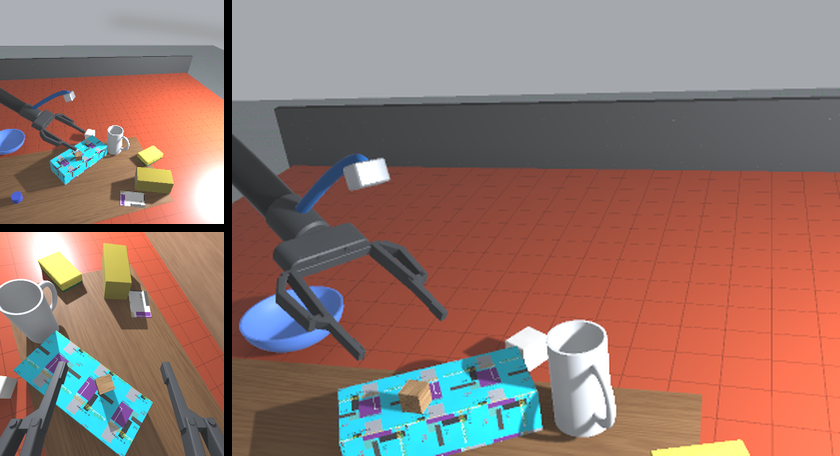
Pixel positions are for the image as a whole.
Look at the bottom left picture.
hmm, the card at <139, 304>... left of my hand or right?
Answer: Right.
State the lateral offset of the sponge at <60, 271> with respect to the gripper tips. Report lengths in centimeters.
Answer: Roughly 13.0 cm to the left for the sponge at <60, 271>.
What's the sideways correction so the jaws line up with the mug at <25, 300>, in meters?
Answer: Close to 0.163 m to the left.
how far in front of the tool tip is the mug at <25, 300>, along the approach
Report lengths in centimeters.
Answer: Around 14.9 cm to go.
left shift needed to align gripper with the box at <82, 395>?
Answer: Yes.
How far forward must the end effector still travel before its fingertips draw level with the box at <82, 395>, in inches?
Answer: Roughly 0.5 in ahead of the tips.
